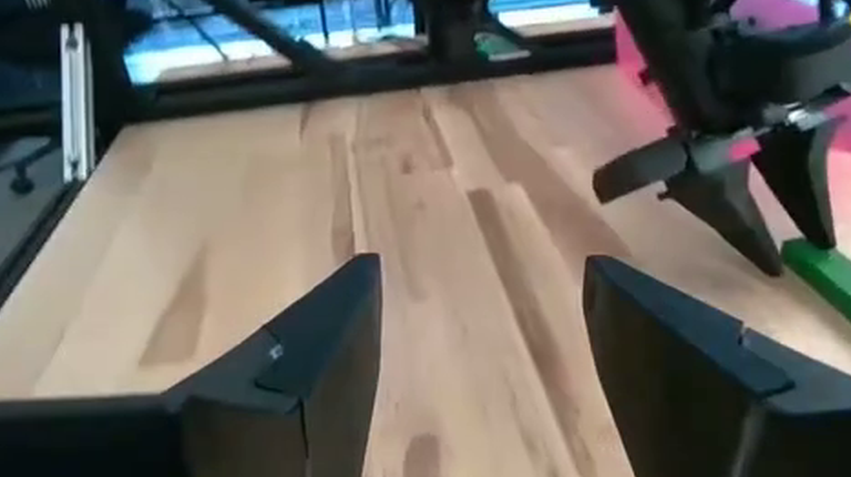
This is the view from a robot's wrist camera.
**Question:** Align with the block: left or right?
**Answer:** right

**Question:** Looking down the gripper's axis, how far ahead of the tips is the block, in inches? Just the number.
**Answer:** 7.2

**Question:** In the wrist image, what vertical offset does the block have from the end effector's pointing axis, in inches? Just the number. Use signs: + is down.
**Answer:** 4.6

